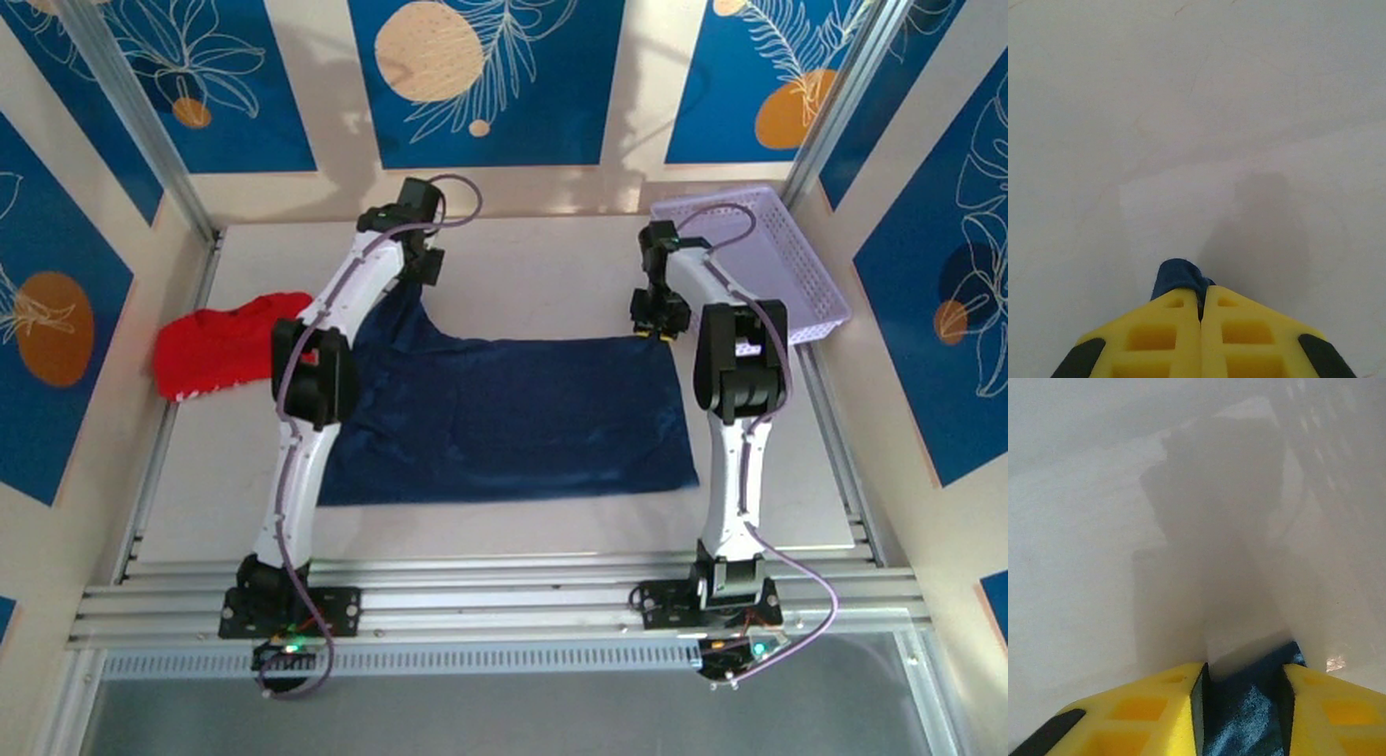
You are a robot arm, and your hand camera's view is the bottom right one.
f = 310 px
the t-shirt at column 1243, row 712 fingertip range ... 1.0 cm
